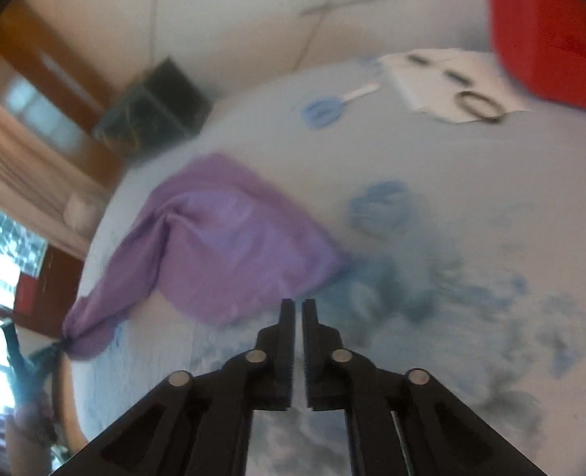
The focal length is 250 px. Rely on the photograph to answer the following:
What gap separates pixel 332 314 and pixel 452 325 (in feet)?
0.327

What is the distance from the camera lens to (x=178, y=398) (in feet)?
0.180

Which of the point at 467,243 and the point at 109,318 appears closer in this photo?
the point at 467,243

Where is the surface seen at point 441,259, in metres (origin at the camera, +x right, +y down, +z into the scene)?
(0.121, 0.017, 0.178)

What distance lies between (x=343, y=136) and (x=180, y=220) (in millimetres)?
233

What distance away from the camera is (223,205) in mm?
289

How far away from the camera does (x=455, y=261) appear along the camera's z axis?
17.1 cm

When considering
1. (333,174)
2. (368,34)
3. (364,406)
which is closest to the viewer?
(364,406)

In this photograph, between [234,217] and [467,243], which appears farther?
[234,217]

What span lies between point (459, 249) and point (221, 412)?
7.94 inches

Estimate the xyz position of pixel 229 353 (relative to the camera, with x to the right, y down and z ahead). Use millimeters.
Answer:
(-64, 114, 223)

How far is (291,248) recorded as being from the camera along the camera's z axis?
24.4cm

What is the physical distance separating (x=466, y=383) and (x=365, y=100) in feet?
1.122

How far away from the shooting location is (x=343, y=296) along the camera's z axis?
7.96 inches

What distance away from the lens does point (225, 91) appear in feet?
1.889

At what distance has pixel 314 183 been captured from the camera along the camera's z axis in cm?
26.8

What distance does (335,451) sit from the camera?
0.144m

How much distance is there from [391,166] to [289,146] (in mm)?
140

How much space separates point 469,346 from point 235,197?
0.918ft

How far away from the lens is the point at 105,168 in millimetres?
730

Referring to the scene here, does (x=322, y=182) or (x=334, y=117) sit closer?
(x=322, y=182)

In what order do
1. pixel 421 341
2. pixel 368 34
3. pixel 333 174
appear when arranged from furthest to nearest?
1. pixel 368 34
2. pixel 333 174
3. pixel 421 341

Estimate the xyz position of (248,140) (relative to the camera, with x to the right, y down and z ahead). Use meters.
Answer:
(-0.070, -0.152, 0.363)
